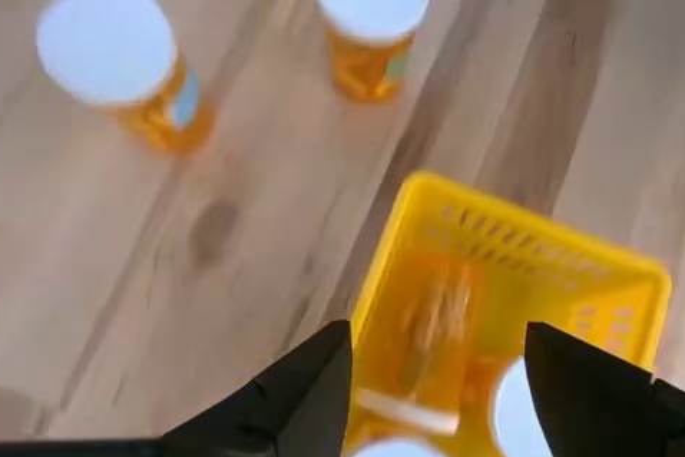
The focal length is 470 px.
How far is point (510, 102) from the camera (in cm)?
24.9
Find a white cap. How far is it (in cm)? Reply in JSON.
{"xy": [103, 37], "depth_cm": 16.5}
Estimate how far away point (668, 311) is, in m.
0.24
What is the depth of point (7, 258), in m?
0.21
